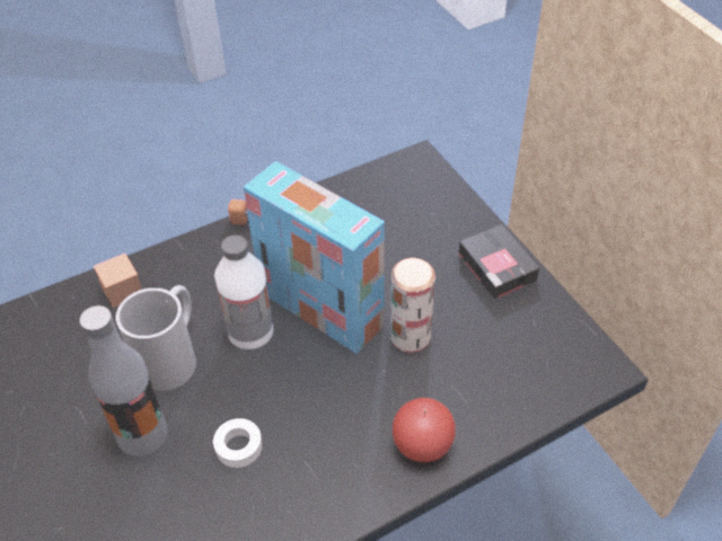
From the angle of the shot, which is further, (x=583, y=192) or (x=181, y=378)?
(x=583, y=192)

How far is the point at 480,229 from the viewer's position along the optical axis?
4.255 ft

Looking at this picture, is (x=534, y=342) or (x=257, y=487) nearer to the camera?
(x=257, y=487)

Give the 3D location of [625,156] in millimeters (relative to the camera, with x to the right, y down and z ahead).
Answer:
(404, -175, 1327)

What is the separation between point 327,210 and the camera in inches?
41.06

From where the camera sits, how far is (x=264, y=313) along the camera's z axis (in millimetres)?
1129

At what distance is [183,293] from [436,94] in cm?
154.1

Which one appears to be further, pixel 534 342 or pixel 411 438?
pixel 534 342

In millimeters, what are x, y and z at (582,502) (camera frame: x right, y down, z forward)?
(427, 447, 1680)

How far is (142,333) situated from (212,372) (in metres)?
0.101

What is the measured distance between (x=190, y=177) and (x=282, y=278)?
121.0 cm

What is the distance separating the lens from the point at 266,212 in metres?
1.074

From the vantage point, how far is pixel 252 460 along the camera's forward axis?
1052mm

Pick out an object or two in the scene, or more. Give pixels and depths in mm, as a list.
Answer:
- plug [237,212]: 1286 mm
- can [412,304]: 1073 mm
- mug [165,347]: 1063 mm

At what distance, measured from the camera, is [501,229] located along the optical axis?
1.257 meters

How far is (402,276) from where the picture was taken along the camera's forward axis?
1.064 meters

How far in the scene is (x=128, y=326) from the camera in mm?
1098

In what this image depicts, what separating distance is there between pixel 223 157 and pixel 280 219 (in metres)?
1.326
